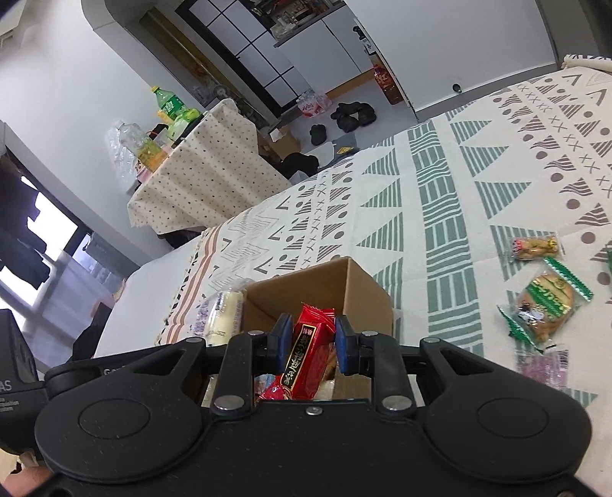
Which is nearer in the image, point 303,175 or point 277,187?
point 277,187

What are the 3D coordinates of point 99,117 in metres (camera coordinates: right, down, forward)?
(-1.437, -0.901, 1.358)

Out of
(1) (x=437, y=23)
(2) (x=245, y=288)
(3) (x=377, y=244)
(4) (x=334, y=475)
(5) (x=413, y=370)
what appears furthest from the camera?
(1) (x=437, y=23)

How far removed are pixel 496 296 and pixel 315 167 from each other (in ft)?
5.08

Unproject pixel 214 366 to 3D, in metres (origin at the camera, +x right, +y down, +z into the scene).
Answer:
(-0.034, 0.039, 0.087)

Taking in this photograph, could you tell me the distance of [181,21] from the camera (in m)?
2.21

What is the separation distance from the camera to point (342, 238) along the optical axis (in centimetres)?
43.3

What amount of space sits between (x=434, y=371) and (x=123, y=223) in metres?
1.87

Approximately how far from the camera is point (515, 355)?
0.599ft

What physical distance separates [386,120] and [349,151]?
0.32 meters

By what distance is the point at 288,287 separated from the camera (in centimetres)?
29.5

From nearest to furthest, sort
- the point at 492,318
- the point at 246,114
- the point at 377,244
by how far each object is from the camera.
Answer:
1. the point at 492,318
2. the point at 377,244
3. the point at 246,114

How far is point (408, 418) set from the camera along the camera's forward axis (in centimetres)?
5.2

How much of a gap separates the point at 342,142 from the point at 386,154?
1.34 m

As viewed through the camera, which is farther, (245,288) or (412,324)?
(245,288)

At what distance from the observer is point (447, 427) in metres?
0.04

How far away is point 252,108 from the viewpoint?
2996mm

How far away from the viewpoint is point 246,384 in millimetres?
63

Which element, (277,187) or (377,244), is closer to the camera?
(377,244)

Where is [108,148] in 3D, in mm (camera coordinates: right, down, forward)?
(-1357, -678, 1438)

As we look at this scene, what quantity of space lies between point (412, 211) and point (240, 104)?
3111mm

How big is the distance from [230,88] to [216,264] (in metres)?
2.94

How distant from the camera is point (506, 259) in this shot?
9.41 inches
